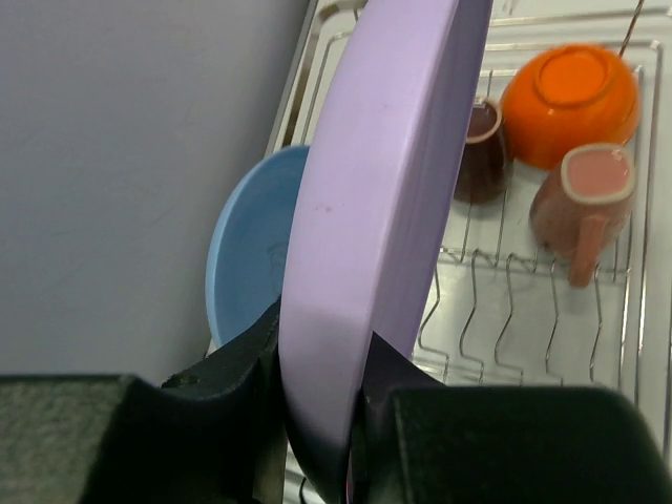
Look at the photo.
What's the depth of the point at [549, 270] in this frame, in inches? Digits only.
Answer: 14.6
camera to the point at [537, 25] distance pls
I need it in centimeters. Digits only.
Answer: 43.9
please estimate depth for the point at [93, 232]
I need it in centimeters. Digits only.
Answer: 34.9
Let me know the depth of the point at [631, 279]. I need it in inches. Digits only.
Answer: 13.7
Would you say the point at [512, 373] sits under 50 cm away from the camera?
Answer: Yes.
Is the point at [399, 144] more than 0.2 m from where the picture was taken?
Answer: No.
